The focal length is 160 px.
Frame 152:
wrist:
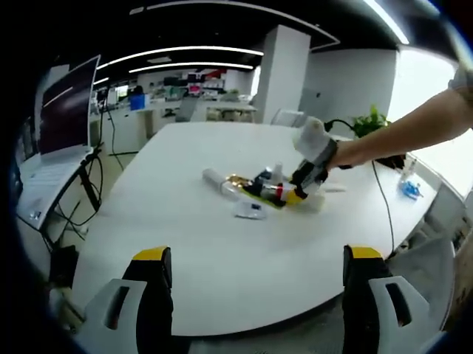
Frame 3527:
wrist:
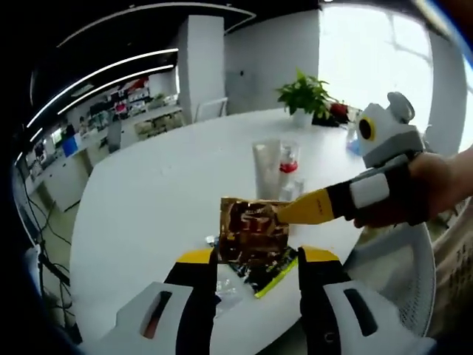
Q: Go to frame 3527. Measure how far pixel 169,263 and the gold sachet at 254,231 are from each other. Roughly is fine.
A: Roughly 0.23 m in a straight line.
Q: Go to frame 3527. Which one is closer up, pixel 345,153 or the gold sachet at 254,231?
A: That would be the gold sachet at 254,231.
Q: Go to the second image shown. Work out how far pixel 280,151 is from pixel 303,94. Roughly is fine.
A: It's about 0.78 m.
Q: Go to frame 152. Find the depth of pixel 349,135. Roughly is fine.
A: About 2.19 m from the camera.
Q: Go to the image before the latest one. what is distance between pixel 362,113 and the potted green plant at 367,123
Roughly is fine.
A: Somewhere around 1.64 m.
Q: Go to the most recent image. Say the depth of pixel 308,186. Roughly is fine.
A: 0.44 m or so.
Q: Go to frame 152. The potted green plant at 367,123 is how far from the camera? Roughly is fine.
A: Looks like 0.80 m.
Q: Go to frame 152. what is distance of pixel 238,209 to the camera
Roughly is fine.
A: Pixel 238,209 sits about 0.34 m away.
